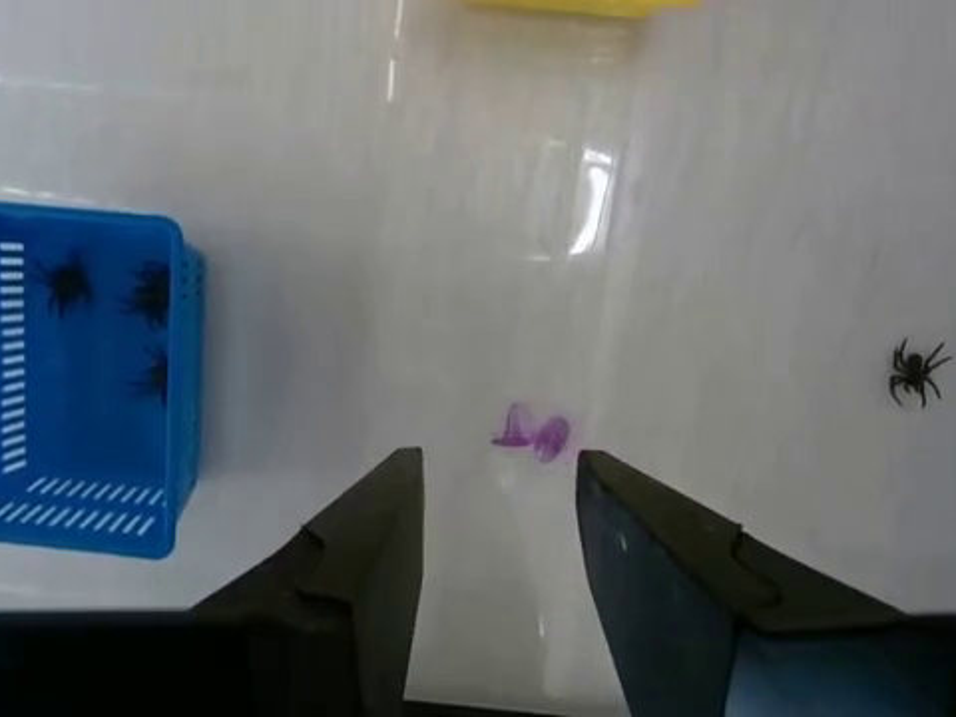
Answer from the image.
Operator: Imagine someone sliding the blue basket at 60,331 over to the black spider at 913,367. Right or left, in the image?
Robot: right
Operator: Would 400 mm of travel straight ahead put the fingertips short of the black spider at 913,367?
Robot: no
